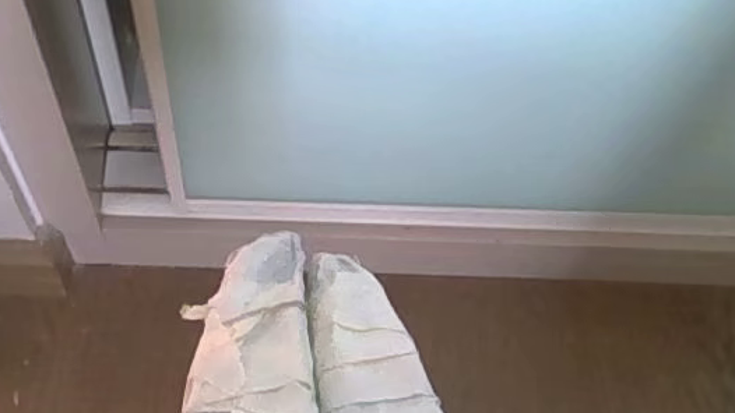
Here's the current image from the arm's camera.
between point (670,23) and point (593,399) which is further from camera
Point (593,399).

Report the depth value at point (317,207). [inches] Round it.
About 30 inches.

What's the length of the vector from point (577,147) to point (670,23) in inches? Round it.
About 5 inches.

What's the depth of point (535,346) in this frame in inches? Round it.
About 31 inches.

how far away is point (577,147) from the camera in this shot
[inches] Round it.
About 28 inches.

